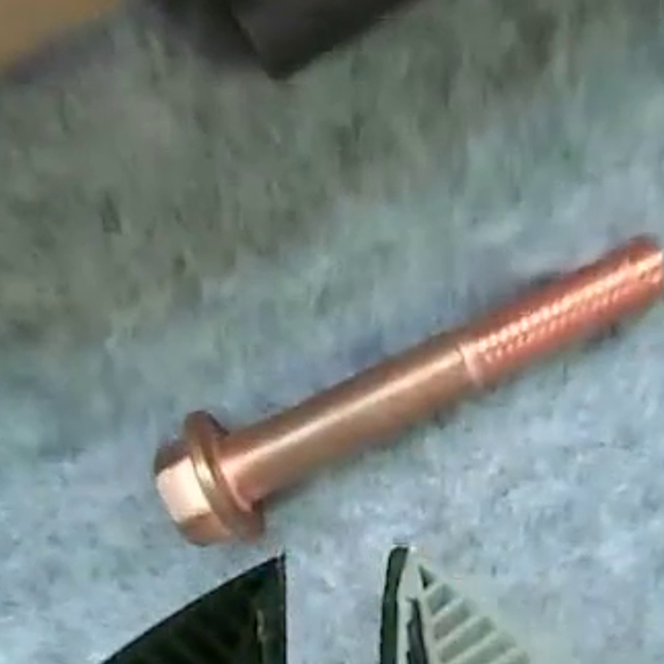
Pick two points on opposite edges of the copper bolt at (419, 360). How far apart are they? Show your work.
Real size ≈ 7.1 cm
Edge pixels: (166, 509), (612, 249)
Size in pixels = √((612 - 166)² + (509 - 249)²) = 516 px
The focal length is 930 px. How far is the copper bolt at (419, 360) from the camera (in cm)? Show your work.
Distance = focal length × real size / size in pixels = 930 × 7.1 / 516 = 12.8 cm
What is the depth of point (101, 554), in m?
0.146
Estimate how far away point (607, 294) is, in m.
0.124
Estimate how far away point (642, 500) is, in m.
0.140
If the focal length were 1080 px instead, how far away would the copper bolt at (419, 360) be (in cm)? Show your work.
Distance = focal length × real size / size in pixels = 1080 × 7.1 / 516 = 14.9 cm
